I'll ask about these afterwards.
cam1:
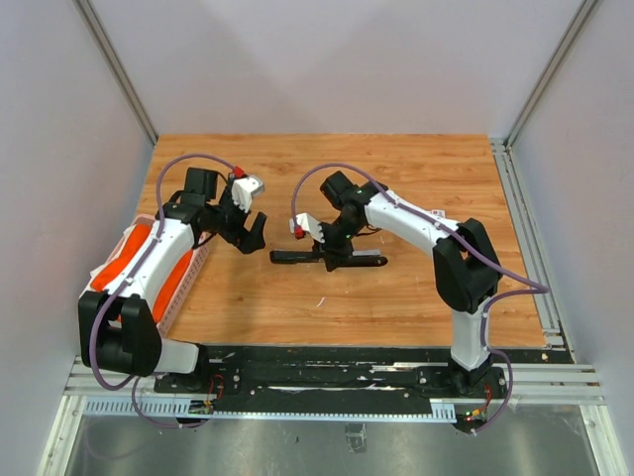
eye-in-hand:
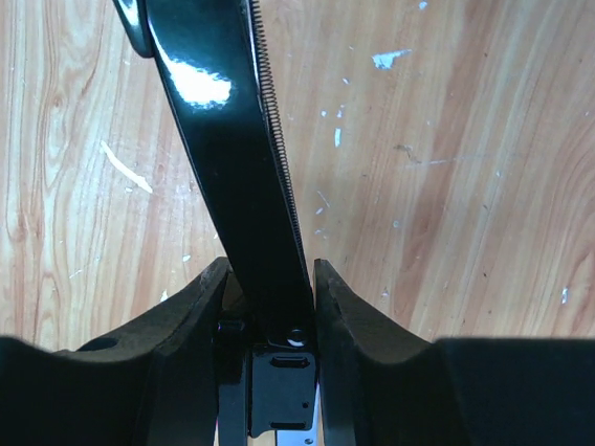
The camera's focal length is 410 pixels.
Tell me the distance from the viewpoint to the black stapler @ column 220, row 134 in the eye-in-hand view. 90 millimetres.
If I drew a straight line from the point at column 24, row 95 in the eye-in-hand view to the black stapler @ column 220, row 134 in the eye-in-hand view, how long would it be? 159 millimetres.
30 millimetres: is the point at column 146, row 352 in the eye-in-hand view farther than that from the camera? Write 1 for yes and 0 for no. 1
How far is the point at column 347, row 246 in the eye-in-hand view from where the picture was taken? 215 millimetres.
